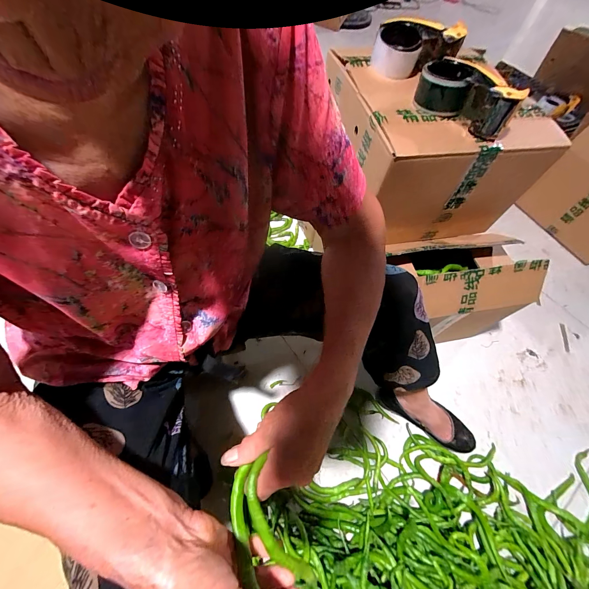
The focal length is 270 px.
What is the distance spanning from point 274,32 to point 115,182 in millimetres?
156

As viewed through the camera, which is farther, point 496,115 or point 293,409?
point 496,115

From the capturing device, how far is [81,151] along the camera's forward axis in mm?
173

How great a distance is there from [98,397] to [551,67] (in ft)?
7.248

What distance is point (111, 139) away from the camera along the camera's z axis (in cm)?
17.7

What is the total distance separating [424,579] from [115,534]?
1.990 feet

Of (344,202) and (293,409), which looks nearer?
(293,409)

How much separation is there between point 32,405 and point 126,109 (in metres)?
0.266

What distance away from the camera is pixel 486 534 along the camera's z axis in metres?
0.546

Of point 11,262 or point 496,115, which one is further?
point 496,115

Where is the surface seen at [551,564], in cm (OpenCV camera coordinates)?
(50.5, 53.1, 54.0)

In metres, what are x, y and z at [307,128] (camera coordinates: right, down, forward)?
(0.012, -0.153, 0.253)

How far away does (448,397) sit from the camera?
726 millimetres

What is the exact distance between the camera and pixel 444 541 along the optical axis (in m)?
0.505

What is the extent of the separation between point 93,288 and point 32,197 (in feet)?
0.315

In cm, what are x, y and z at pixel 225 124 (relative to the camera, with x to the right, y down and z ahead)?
(-5.3, -13.1, 21.2)

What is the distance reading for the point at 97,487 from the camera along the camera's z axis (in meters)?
0.213

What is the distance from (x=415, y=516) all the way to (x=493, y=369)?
1.479 feet

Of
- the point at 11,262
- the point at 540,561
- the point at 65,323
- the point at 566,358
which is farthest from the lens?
the point at 566,358

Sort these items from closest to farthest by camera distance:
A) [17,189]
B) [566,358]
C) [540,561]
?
[17,189] < [540,561] < [566,358]

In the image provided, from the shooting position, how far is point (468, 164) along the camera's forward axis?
491 millimetres

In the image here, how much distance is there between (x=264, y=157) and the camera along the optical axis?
253 millimetres

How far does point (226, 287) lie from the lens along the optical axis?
0.322 m
